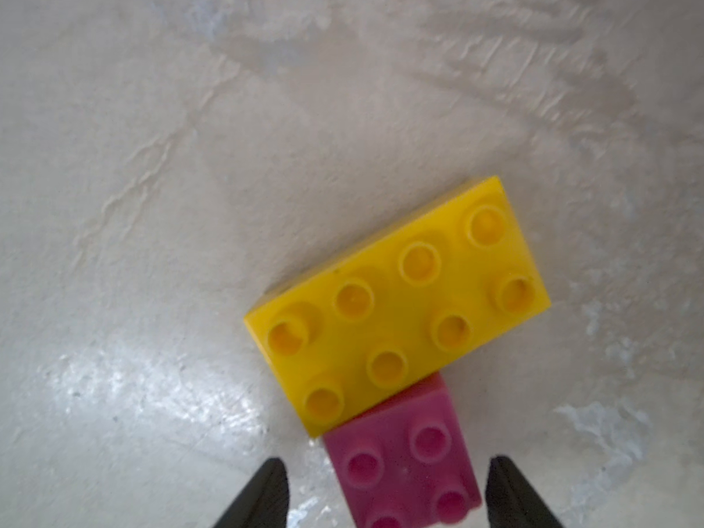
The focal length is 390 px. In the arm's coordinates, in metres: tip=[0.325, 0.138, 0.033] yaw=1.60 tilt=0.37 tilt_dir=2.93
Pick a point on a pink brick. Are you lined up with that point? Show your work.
Pink brick: at (404, 478)
Going straight down, the gripper lands at: (389, 485)
Offset right in the picture ≈ 0.003 m
Offset up in the picture ≈ 0.002 m
Picture right, in the arm's axes = (cos(yaw), sin(yaw)) = (cos(1.60), sin(1.60)) = (-0.029, 1.000)
Picture up, in the arm's axes = (-sin(yaw), cos(yaw)) = (-1.000, -0.029)
Move = offset right * picture right + offset up * picture up = 0.003 * (-0.029, 1.000) + 0.002 * (-1.000, -0.029) = (-0.002, 0.003) m
Goal = tip + move = (0.325, 0.138) + (-0.002, 0.003) = (0.323, 0.141) m
Length of the move = sqrt((-0.002)^2 + 0.003^2) = 0.004 m
Lined up (within 0.02 m)? 0.004 < 0.02, so yes
